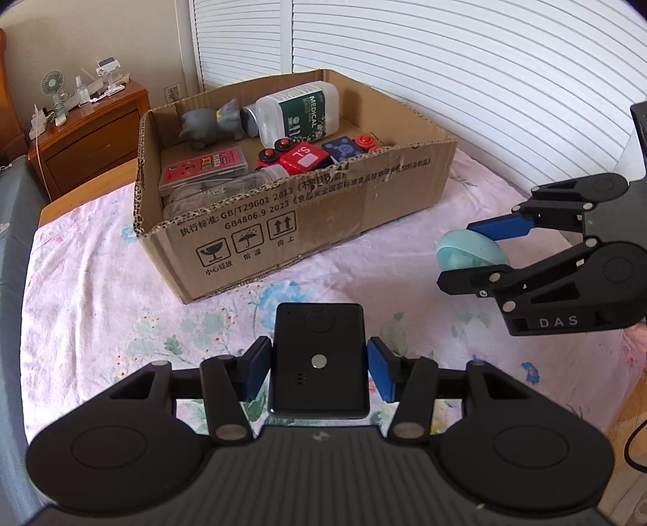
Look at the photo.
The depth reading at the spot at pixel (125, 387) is 7.3 centimetres.
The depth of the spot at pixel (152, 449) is 4.8 centimetres.
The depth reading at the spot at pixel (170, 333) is 19.3 centimetres.
